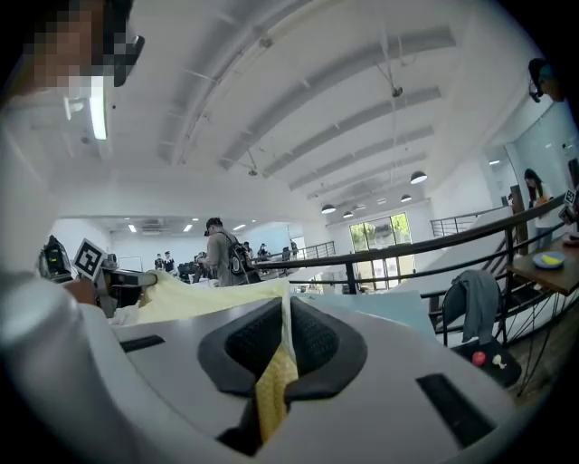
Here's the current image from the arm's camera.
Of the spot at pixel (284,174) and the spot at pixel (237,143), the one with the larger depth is the spot at pixel (284,174).
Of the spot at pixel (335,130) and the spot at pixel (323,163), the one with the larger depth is the spot at pixel (323,163).
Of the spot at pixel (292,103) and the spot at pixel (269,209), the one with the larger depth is the spot at pixel (269,209).
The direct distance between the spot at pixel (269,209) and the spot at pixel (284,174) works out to 146 cm.
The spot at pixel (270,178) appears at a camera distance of 494 cm.
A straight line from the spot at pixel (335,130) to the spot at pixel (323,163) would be 159 cm long.
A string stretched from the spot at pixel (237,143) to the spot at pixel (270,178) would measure 220 cm.
